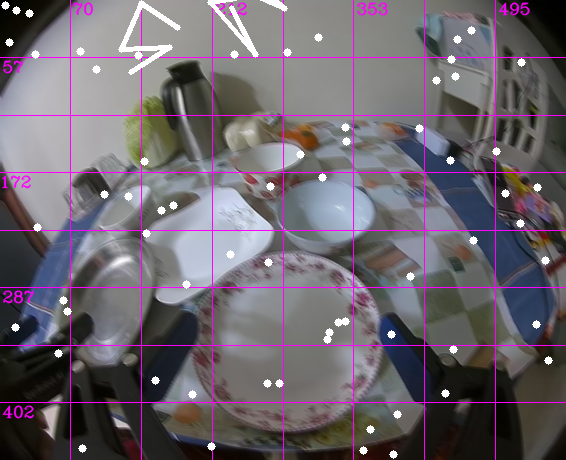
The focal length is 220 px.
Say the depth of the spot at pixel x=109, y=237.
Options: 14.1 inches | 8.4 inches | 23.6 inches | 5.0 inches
14.1 inches
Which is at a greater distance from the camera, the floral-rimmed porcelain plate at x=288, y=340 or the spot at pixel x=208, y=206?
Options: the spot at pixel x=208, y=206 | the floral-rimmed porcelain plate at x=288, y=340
the spot at pixel x=208, y=206
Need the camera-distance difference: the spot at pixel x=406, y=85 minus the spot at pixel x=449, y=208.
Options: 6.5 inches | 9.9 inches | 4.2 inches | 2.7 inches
6.5 inches
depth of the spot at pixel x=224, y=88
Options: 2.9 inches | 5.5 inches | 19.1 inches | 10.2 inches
19.1 inches
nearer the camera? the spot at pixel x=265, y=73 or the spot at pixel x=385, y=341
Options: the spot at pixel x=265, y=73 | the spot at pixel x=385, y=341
the spot at pixel x=385, y=341
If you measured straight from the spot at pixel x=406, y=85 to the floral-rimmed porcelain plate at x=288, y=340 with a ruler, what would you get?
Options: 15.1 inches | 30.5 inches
30.5 inches
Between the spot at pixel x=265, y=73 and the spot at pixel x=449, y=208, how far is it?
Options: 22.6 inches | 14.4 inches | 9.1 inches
22.6 inches
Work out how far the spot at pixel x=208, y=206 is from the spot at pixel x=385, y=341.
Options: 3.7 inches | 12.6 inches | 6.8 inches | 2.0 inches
12.6 inches
